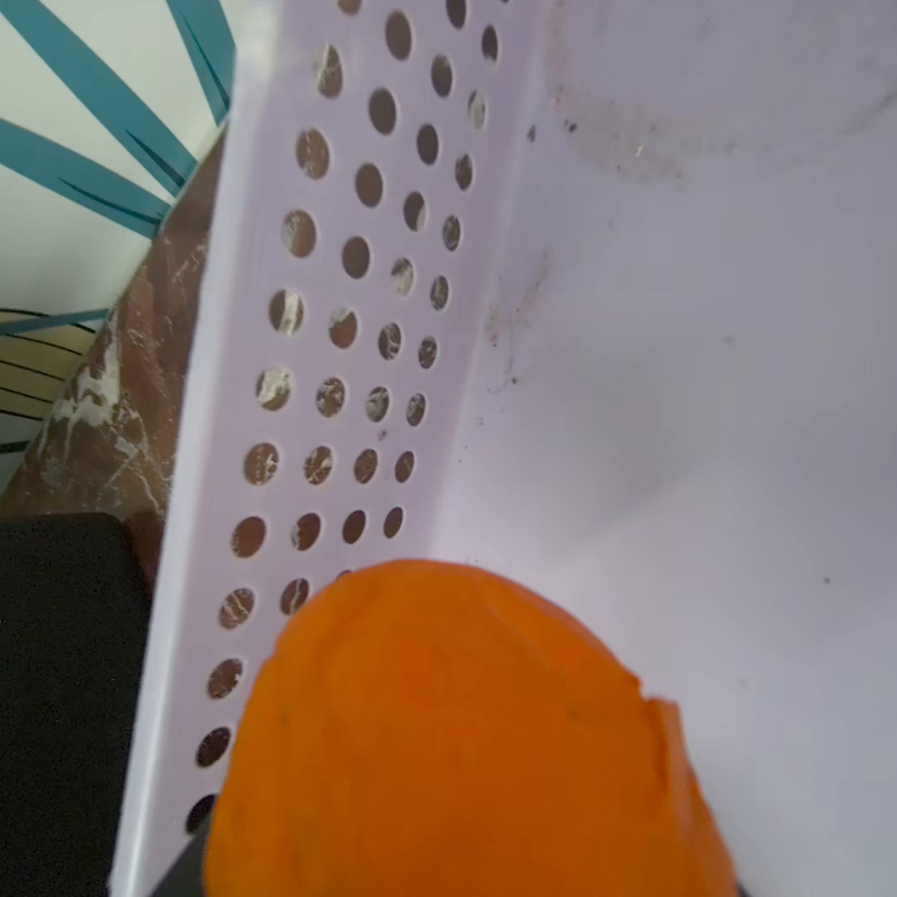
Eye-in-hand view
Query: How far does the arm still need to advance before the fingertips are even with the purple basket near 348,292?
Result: roughly 6 cm
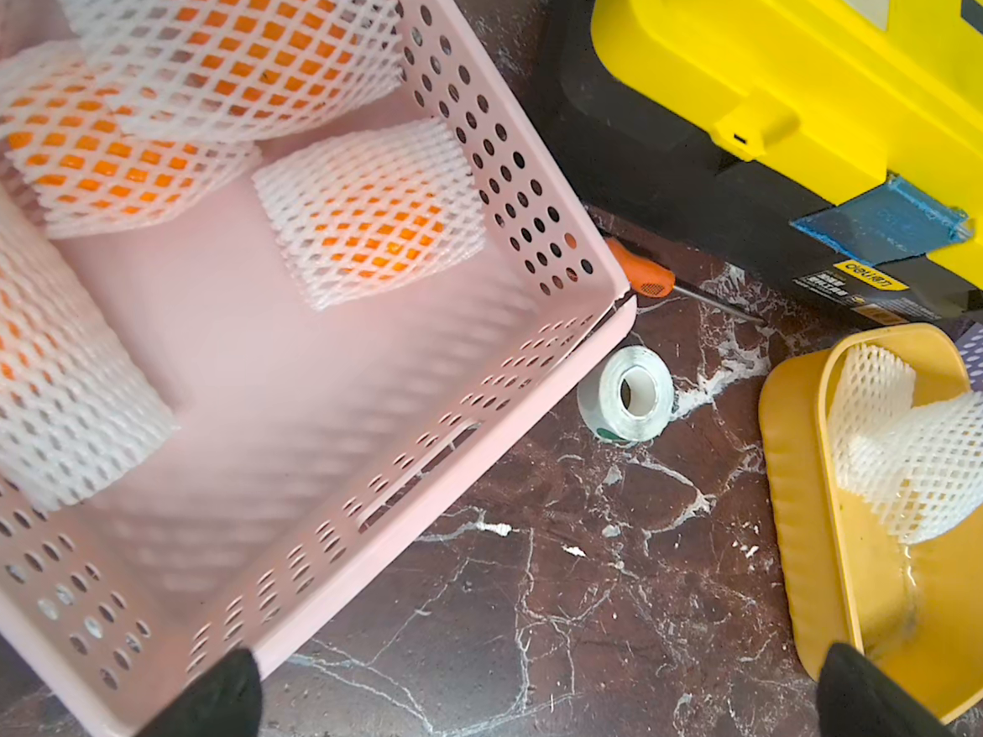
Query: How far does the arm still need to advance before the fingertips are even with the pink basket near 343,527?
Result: roughly 12 cm
